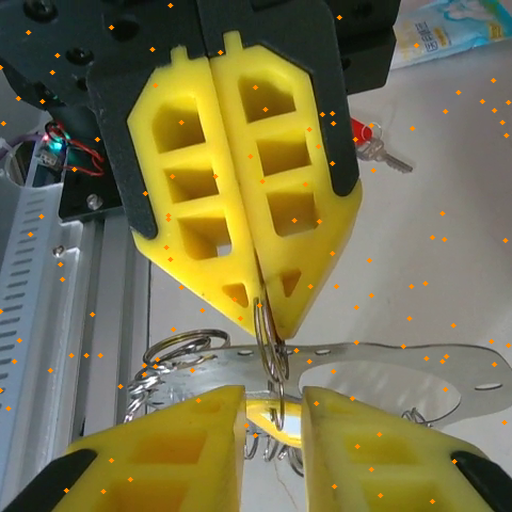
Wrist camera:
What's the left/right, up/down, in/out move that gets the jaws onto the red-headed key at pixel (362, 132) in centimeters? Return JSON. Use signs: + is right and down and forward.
{"right_cm": 7.6, "down_cm": -0.5, "forward_cm": 30.1}
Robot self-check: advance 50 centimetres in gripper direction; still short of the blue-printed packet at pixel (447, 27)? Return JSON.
{"value": false}
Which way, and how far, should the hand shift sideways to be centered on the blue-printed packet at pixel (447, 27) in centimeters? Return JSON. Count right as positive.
{"right_cm": 16.4}
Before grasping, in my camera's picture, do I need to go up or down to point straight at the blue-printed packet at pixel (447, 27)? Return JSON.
{"value": "up"}
